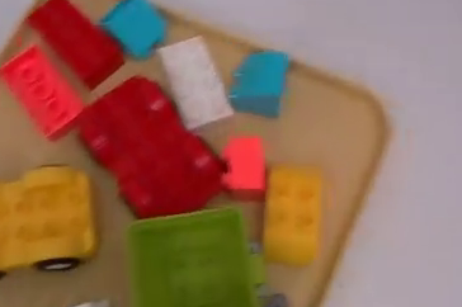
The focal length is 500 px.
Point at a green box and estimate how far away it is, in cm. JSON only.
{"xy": [189, 259], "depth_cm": 28.3}
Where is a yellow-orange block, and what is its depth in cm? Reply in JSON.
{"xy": [293, 207], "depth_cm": 30.1}
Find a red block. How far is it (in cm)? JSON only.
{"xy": [31, 75], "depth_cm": 33.0}
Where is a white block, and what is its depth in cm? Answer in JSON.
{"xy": [197, 88], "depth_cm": 33.1}
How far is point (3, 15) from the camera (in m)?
0.362
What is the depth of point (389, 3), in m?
0.358
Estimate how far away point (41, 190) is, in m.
0.296
